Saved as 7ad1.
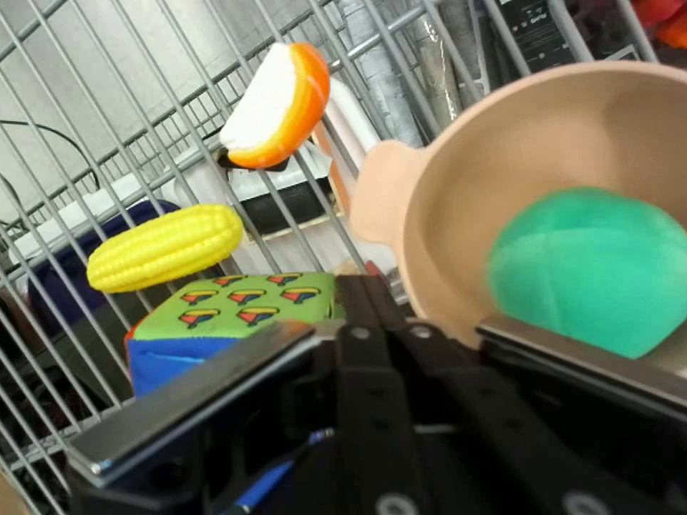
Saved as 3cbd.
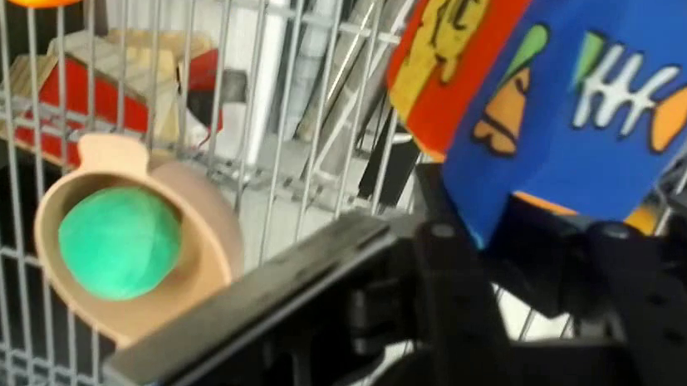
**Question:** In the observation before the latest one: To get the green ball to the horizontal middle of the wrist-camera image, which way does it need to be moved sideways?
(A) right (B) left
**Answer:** (B) left

